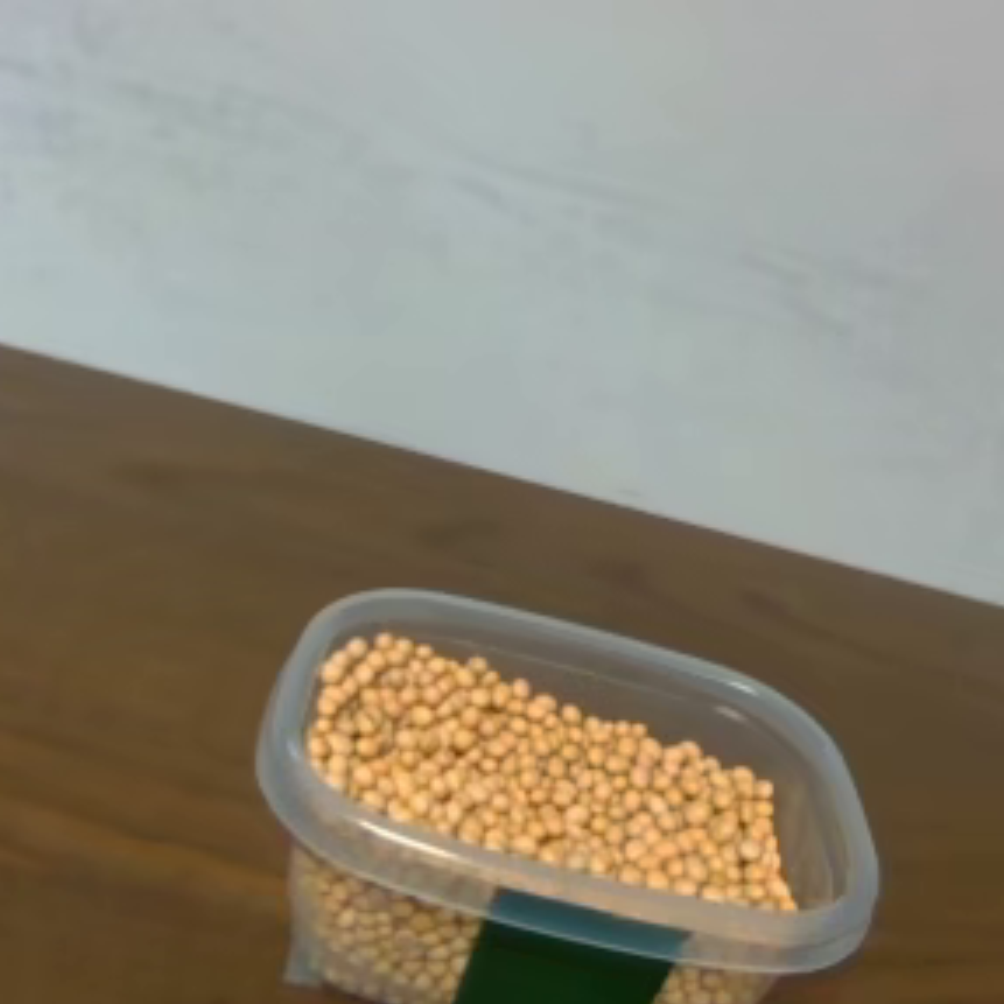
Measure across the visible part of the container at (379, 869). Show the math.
Real size ≈ 14.8 cm
Edge pixels: (257, 765), (872, 902)
Apparent size = sqrt((872 - 257)^2 + (902 - 765)^2) = 630 px
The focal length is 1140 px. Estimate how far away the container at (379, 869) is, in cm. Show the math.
Distance from the camera = focal length * real size / apparent size = 1140 * 14.8 / 630 = 26.8 cm
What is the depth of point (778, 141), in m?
0.54
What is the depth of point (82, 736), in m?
0.36
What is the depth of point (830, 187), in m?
0.55
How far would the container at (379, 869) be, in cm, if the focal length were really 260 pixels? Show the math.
Distance from the camera = focal length * real size / apparent size = 260 * 14.8 / 630 = 6.1 cm
